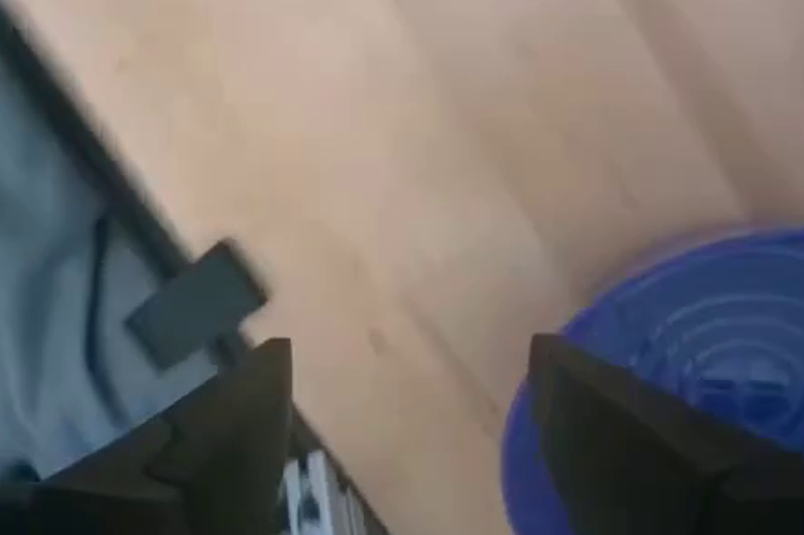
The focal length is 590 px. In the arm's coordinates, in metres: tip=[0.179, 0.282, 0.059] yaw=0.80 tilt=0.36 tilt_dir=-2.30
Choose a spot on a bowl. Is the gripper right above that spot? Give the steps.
Bowl: pixel (766, 402)
Spot straight below the gripper: (482, 244)
Gap right in the picture ≈ 0.077 m
Gap up in the picture ≈ -0.032 m
Picture right, in the arm's axes = (cos(yaw), sin(yaw)) = (cos(0.80), sin(0.80)) = (0.697, 0.717)
Picture up, in the arm's axes = (-sin(yaw), cos(yaw)) = (-0.717, 0.697)
Move = gap right * picture right + gap up * picture up = 0.077 * (0.697, 0.717) + (-0.032) * (-0.717, 0.697) = (0.077, 0.033) m
New position = tip + move = (0.179, 0.282) + (0.077, 0.033) = (0.256, 0.315) m
Distance to move = sqrt(0.077^2 + 0.033^2) = 0.084 m
Lined up (within 0.02 m)? 0.084 >= 0.02, so no
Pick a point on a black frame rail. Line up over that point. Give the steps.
Black frame rail: pixel (59, 106)
Spot straight below the gripper: (482, 244)
Gap right in the picture ≈ -0.147 m
Gap up in the picture ≈ 0.033 m
Picture right, in the arm's axes = (cos(yaw), sin(yaw)) = (cos(0.80), sin(0.80)) = (0.697, 0.717)
Picture up, in the arm's axes = (-sin(yaw), cos(yaw)) = (-0.717, 0.697)
Move = gap right * picture right + gap up * picture up = -0.147 * (0.697, 0.717) + 0.033 * (-0.717, 0.697) = (-0.126, -0.082) m
New position = tip + move = (0.179, 0.282) + (-0.126, -0.082) = (0.053, 0.200) m
Distance to move = sqrt((-0.126)^2 + (-0.082)^2) = 0.150 m
Lined up before the move (within 0.02 m)? 0.150 >= 0.02, so no
